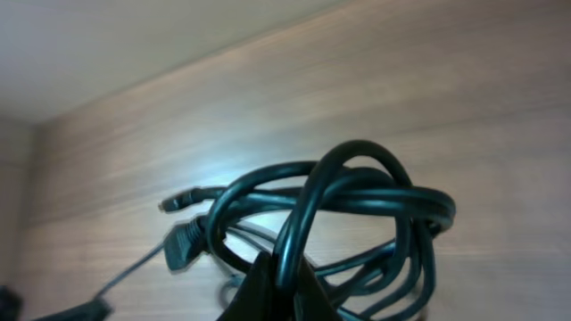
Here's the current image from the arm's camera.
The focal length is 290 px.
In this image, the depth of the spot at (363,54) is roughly 17 in.
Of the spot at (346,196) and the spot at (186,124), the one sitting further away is the spot at (186,124).
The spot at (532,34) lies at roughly 13 in from the camera.
